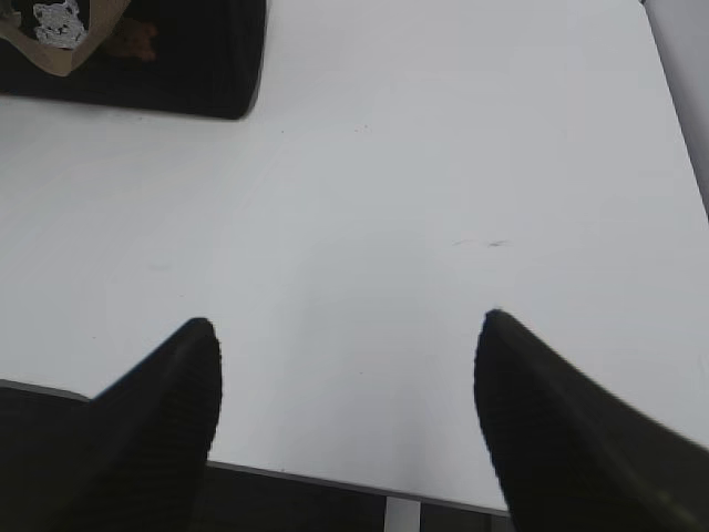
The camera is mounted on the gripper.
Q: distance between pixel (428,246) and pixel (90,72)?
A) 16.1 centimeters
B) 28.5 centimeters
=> B
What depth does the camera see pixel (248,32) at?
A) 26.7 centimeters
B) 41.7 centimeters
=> B
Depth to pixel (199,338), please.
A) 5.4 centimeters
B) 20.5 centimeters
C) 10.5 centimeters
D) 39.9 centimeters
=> C
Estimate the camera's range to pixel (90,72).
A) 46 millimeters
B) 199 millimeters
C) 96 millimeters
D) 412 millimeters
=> D
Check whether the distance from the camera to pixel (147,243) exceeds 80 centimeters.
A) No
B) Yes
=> A
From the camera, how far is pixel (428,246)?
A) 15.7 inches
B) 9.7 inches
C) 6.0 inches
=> A
